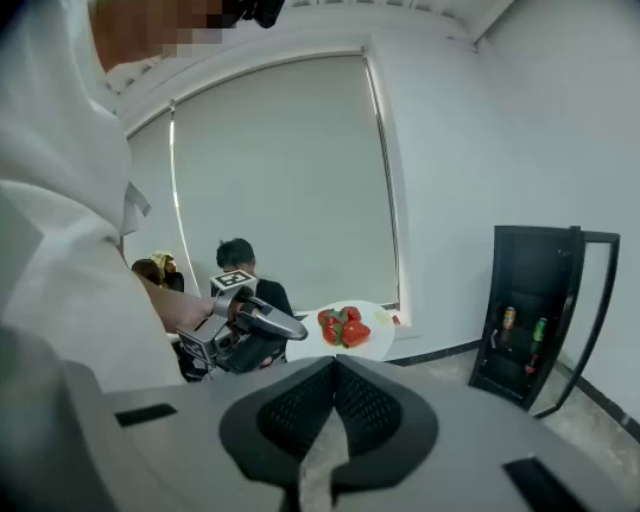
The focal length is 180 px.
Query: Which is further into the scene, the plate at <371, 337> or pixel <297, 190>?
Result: I think pixel <297, 190>.
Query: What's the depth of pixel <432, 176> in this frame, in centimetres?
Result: I'd estimate 96.5 cm.
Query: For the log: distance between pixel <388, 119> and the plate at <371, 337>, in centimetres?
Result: Roughly 134.6 cm.
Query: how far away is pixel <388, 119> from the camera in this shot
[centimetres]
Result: I'd estimate 99.8 cm.
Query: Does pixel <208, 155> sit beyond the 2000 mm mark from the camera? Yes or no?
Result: No.
